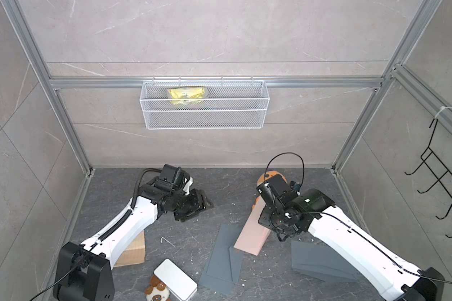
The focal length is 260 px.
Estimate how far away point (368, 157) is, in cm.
107.6
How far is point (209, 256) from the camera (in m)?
0.95
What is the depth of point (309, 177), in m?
1.19
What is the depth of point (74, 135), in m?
1.11
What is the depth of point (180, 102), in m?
0.90
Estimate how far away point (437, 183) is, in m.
0.76
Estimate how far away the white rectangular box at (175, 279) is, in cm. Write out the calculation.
Edge pixels: (158, 262), (192, 296)
Real span: about 15.5 cm
Apparent span = sqrt((192 - 158)^2 + (296 - 262)^2) = 48 px
Distance = focal length * real span / apparent span = 260 * 15.5 / 48 = 84.0 cm
